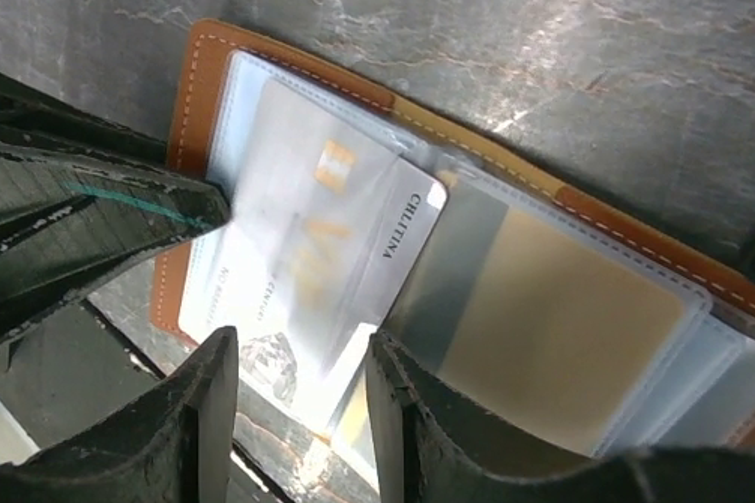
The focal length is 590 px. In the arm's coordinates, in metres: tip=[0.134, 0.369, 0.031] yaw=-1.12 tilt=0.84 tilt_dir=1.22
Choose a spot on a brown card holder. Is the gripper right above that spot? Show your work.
Brown card holder: pixel (215, 38)
Where the gripper would land: (324, 327)
Error right in the picture ≈ -0.032 m
Error up in the picture ≈ 0.073 m
Picture right, in the arm's axes = (cos(yaw), sin(yaw)) = (cos(-1.12), sin(-1.12)) = (0.436, -0.900)
Picture up, in the arm's axes = (-sin(yaw), cos(yaw)) = (0.900, 0.436)
Move = error right × picture right + error up × picture up = -0.032 × (0.436, -0.900) + 0.073 × (0.900, 0.436) = (0.052, 0.061) m
Target = tip + move = (0.134, 0.369) + (0.052, 0.061) = (0.186, 0.430) m
Distance to move = √(0.052² + 0.061²) = 0.080 m
Lined up (within 0.02 m)? 0.080 ≥ 0.02, so no
